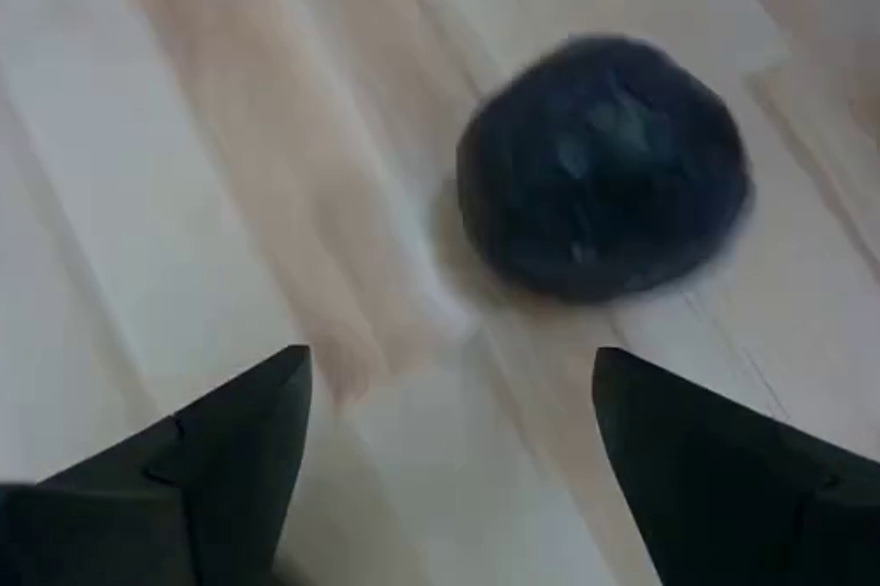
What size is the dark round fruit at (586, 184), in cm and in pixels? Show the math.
Actual size ≈ 5.8 cm
Edges: (482, 254), (717, 98)
Size in pixels = √((717 − 482)² + (254 − 98)²) = 282 px
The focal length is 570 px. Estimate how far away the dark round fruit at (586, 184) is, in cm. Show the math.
Distance from the camera = focal length × actual size / size in pixels = 570 × 5.8 / 282 = 11.7 cm
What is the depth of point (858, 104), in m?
0.173
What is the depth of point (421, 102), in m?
0.164
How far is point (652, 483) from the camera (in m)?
0.085
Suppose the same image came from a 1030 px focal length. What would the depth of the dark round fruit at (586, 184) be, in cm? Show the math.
Distance from the camera = focal length × actual size / size in pixels = 1030 × 5.8 / 282 = 21.2 cm
